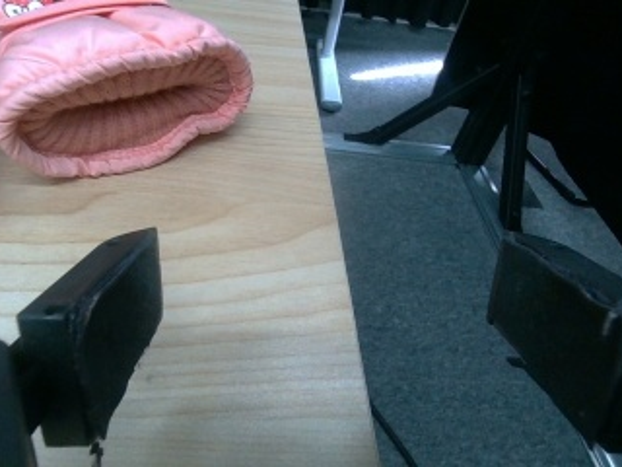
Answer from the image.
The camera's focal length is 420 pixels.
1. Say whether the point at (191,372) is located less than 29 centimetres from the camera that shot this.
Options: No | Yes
Yes
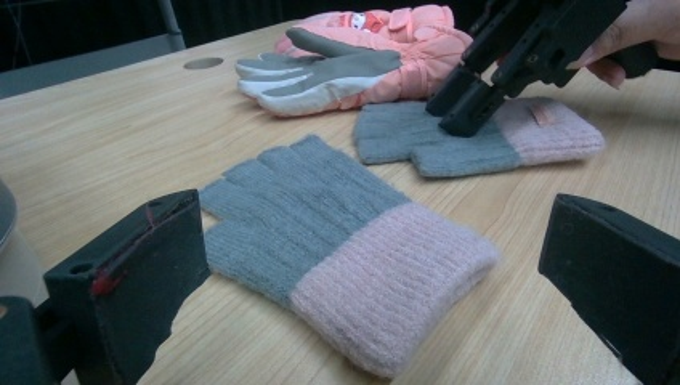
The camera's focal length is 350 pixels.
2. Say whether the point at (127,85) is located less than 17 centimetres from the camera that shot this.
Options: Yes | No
No
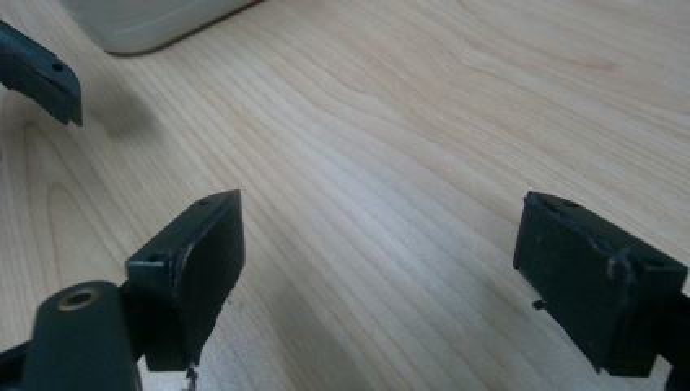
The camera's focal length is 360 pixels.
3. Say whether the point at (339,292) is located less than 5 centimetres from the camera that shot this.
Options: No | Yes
No
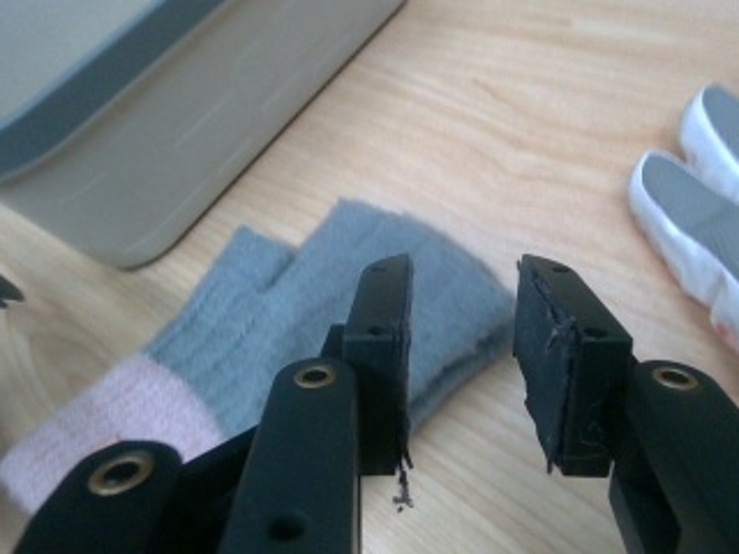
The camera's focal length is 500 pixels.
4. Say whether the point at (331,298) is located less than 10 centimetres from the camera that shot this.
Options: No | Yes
No
